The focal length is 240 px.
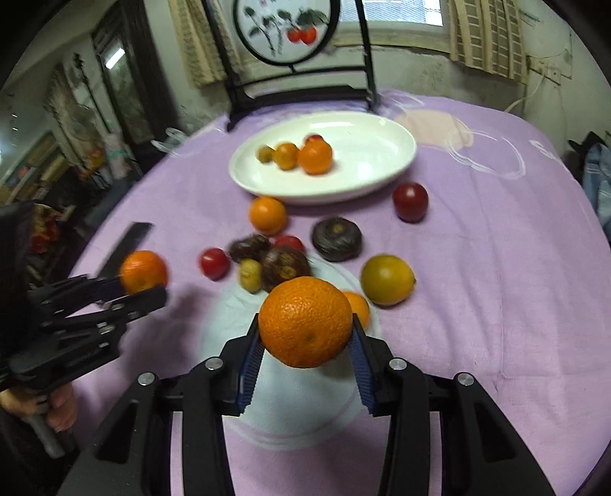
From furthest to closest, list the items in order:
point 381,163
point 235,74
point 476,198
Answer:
point 235,74 > point 381,163 > point 476,198

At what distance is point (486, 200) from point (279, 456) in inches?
12.82

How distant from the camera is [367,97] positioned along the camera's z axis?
365 mm

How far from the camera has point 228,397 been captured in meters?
0.062

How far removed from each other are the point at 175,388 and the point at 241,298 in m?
0.145

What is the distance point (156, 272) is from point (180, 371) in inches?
3.58

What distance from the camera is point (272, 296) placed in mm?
101

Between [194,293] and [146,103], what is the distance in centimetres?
156.8

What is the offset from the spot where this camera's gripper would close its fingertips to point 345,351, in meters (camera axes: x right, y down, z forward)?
(0.027, 0.029, 0.031)

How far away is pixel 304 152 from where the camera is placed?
27.0cm

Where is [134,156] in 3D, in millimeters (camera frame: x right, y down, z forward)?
(-1424, -860, 1415)

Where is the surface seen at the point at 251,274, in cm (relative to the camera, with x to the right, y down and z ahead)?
(-4.7, 1.2, 19.4)

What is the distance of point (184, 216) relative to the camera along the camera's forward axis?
303 mm

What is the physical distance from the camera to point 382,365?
3.00 inches

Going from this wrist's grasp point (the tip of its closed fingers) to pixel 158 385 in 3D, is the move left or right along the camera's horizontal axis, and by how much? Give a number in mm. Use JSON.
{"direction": "left", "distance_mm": 52}

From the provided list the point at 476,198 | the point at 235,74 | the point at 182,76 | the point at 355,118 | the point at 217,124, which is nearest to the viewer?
the point at 476,198

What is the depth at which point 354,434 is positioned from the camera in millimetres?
123

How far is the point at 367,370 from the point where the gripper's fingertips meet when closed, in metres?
0.058

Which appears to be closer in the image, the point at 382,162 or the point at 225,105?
the point at 382,162

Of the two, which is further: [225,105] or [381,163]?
[225,105]

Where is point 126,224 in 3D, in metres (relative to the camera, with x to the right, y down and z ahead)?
(-0.336, -0.068, 0.339)

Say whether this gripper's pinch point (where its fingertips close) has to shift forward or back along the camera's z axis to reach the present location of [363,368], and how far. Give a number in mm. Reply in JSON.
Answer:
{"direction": "back", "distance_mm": 49}

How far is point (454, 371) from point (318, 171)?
0.259 metres

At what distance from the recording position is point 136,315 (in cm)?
12.9

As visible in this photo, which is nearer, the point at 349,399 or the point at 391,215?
the point at 349,399

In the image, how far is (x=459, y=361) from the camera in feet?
0.440

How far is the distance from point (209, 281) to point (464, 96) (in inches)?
46.58
